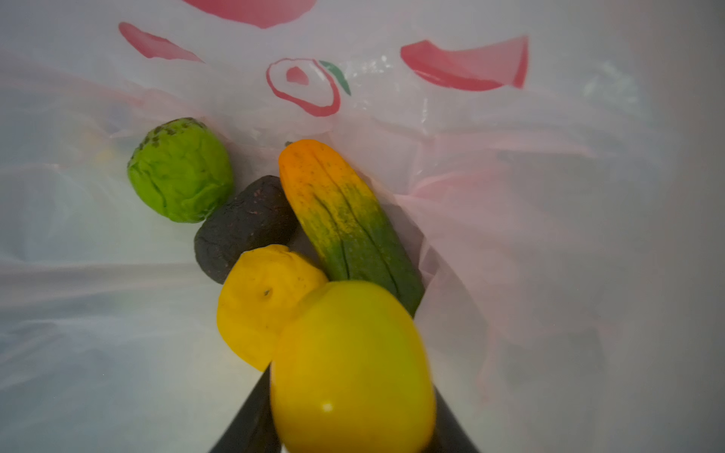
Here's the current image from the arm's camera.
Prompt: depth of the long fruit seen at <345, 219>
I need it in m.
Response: Roughly 0.152 m

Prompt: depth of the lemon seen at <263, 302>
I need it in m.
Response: Roughly 0.146 m

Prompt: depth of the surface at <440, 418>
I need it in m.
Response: Roughly 0.067 m

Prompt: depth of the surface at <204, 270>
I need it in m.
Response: Roughly 0.185 m

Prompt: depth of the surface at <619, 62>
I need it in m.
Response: Roughly 0.132 m

